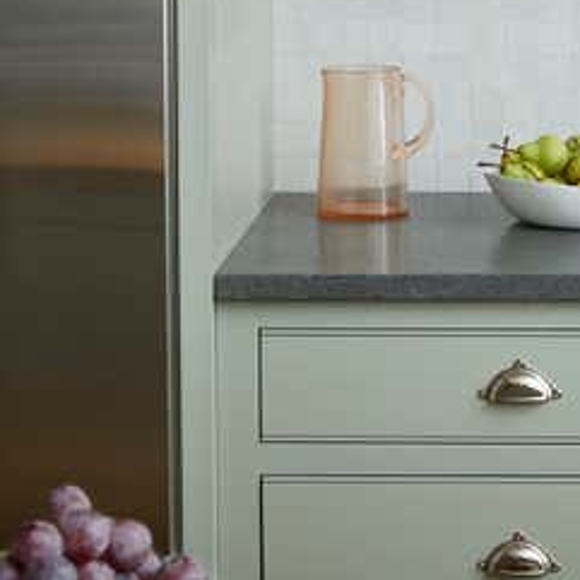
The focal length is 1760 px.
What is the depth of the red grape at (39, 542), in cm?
110.8
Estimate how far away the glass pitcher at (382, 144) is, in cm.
279.1
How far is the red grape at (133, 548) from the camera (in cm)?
113.5
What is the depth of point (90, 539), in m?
1.123
